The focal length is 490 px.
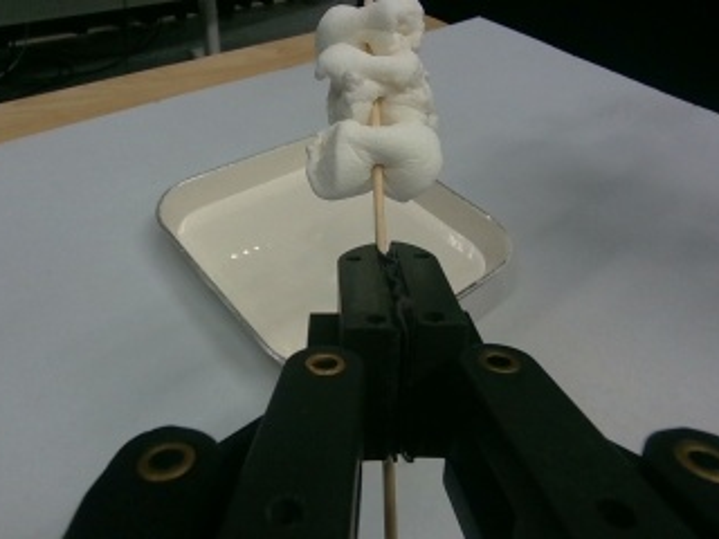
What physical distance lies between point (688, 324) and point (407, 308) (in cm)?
24.6

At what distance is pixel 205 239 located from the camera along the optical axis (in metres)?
0.265

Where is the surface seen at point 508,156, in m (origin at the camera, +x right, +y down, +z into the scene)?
(0.110, -0.084, 0.365)

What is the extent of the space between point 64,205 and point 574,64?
48.4cm

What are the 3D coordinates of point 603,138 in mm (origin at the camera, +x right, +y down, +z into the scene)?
(195, -105, 398)

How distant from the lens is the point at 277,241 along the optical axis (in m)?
0.270

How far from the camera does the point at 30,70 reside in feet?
5.354

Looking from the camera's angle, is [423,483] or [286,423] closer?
[286,423]

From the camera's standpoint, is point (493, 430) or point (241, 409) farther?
point (241, 409)

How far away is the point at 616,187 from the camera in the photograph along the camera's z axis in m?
0.349

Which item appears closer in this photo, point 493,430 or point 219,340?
point 493,430

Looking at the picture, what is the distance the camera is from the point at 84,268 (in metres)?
0.243

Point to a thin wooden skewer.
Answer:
(378, 225)

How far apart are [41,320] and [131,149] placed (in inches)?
5.74

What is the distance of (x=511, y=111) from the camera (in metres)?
0.415

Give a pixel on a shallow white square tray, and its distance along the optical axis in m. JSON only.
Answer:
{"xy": [266, 241], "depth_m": 0.269}

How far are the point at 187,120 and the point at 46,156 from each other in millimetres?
97

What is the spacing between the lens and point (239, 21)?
2.165m

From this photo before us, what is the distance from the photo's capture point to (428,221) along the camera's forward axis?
0.295 metres
